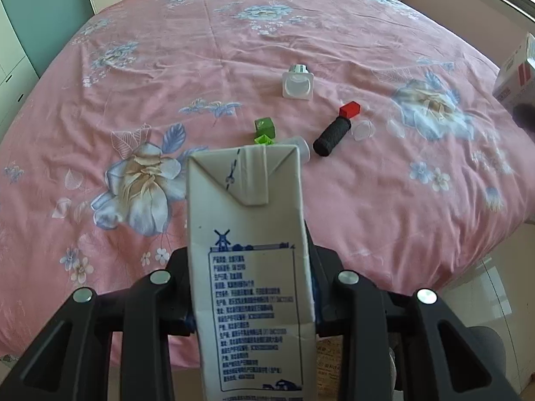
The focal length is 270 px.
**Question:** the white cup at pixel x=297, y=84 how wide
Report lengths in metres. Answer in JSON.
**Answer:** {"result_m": 0.063}

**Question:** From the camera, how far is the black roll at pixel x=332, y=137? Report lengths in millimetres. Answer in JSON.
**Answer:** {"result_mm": 425}

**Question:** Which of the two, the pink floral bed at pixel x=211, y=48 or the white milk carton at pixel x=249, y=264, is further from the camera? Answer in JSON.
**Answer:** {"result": "pink floral bed"}

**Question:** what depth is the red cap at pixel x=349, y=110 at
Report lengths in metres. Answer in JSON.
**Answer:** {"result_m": 0.472}

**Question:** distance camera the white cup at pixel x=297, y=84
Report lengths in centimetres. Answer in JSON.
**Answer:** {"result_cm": 52.0}

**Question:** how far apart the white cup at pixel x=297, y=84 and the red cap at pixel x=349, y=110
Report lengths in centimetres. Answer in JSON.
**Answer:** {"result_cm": 12.0}

